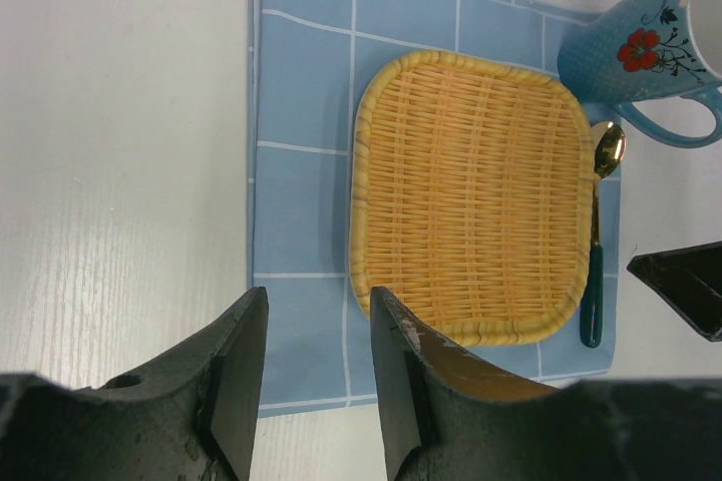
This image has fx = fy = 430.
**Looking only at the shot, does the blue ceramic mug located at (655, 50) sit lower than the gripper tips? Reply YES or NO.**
NO.

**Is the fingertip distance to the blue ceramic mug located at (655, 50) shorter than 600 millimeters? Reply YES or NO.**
YES

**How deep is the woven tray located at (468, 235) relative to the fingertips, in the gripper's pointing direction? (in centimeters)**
That'd be 12.3 centimeters.

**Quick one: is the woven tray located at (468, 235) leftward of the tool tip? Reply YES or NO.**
NO

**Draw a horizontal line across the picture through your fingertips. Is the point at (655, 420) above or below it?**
The point at (655, 420) appears below the fingertips in the picture.

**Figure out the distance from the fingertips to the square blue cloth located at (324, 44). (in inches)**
I estimate 7.9 inches.

